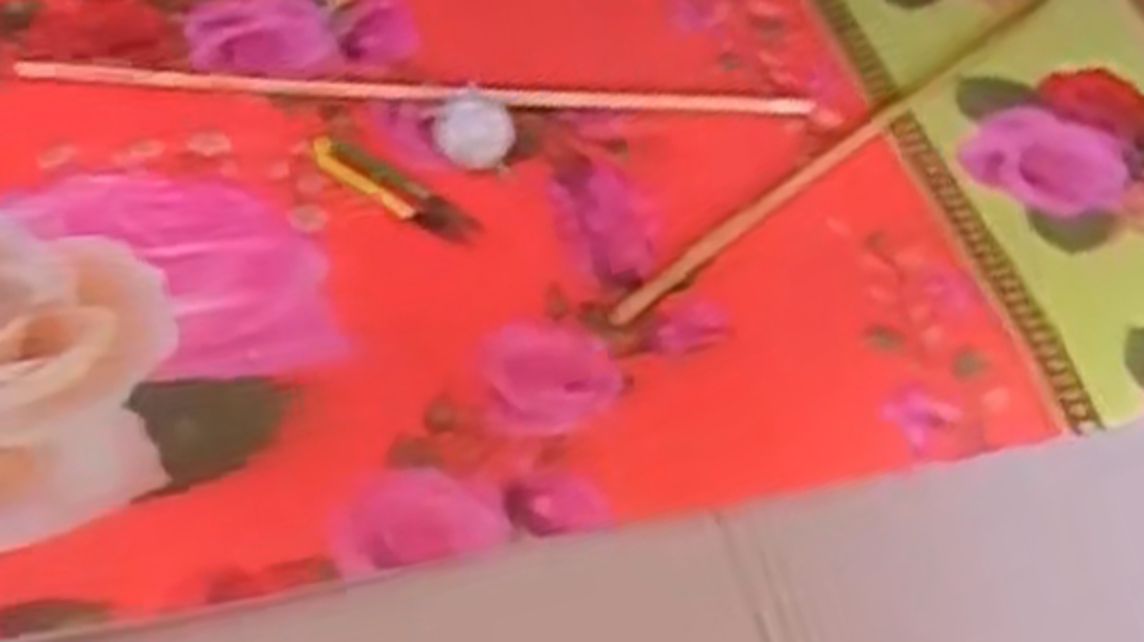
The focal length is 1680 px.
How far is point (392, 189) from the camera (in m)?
1.062
